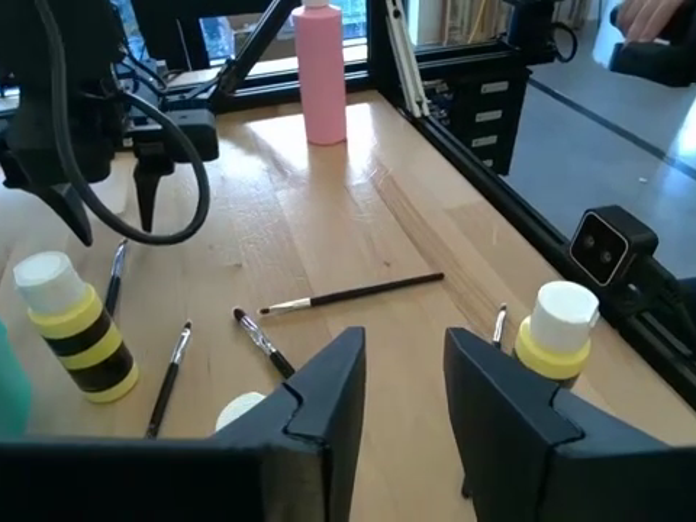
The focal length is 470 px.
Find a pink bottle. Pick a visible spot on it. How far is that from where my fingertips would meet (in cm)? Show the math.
Where the fingertips would meet: pixel (403, 347), depth ≈ 11.0 cm
Pink bottle: pixel (315, 86), depth ≈ 49.6 cm
Ahead = object depth − fingertip depth = 49.6 − 11.0 = 38.6 cm
Right of the fingertips ≈ -5.7 cm
Down from the fingertips ≈ -20.9 cm
Total distance = √(ahead² + right² + down²) = √(38.6² + (-5.7)² + (-20.9)²) = 44.3 cm
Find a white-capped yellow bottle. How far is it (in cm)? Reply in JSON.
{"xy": [67, 312], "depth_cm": 24.4}
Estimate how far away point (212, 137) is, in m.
0.349
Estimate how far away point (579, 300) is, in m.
0.210
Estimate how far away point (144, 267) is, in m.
0.383
